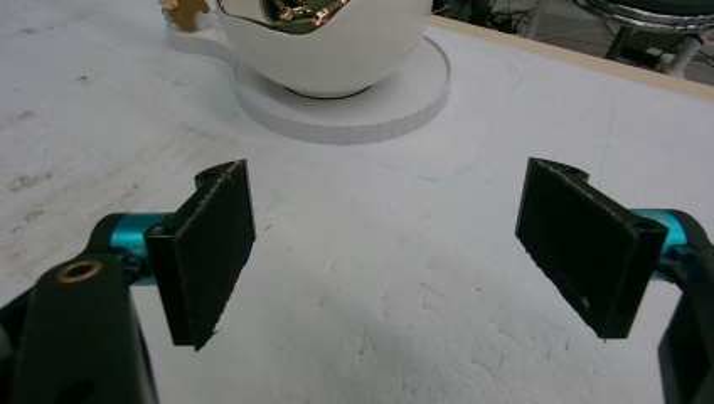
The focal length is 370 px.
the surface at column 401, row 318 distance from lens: 6.4 in
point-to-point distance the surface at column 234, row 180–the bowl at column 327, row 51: 5.0 in
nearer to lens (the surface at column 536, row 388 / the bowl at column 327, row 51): The surface at column 536, row 388
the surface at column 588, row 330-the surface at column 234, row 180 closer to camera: The surface at column 234, row 180
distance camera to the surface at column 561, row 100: 11.1 in
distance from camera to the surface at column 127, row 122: 9.8 in
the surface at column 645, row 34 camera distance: 66.0 in
